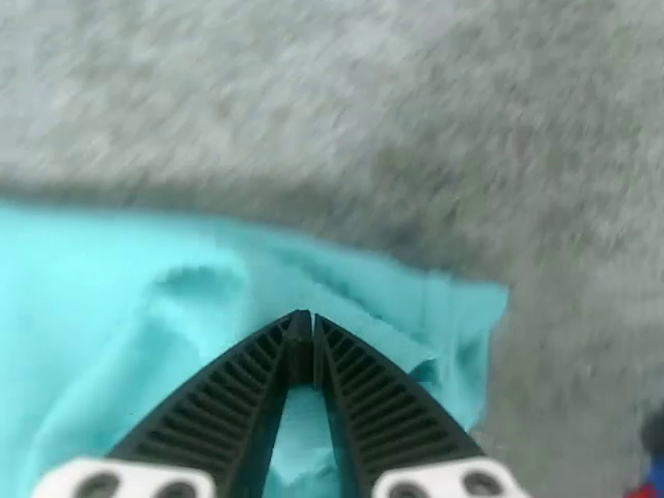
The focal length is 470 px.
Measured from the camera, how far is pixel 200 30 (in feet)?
0.504

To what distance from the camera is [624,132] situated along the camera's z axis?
162 mm

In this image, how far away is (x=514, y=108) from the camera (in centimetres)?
16.0

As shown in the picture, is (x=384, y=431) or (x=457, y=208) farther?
(x=457, y=208)

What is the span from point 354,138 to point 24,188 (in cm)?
11.5

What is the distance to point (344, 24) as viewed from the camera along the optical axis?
0.154 m

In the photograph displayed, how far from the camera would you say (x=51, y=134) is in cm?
15.9

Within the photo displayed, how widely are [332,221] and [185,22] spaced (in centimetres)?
8.1

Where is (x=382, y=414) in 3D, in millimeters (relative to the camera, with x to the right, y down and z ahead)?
(8, 33, 93)

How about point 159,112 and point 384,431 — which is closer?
point 384,431

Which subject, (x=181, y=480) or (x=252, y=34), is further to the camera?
(x=252, y=34)

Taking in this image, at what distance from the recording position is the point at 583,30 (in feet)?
0.510

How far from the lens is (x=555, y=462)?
7.33 inches

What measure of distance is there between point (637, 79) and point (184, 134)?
0.509ft

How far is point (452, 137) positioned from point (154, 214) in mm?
107

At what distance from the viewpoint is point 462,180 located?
0.164m

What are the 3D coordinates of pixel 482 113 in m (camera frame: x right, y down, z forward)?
(0.048, -0.046, 0.160)

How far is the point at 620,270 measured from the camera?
0.559ft

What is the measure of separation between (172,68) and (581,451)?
0.208 m

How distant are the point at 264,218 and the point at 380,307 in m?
0.052

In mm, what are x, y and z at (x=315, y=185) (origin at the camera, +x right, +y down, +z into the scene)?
(-9, -23, 164)
